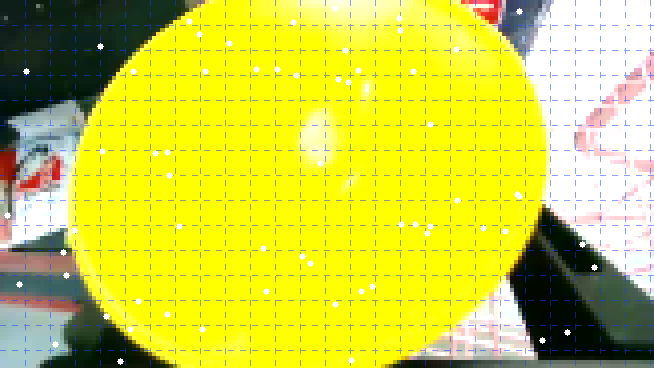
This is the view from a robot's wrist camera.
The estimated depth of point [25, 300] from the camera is 102.4cm.
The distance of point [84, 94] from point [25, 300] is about 80.6cm.
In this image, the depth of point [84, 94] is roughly 62.1cm.
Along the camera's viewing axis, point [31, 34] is 50.4cm out.
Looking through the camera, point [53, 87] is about 61.4cm away.
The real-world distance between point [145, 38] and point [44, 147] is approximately 24.4cm.
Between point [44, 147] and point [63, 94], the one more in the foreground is point [44, 147].
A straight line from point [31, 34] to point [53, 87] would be 13.3cm long.
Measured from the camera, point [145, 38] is 48.1cm away.
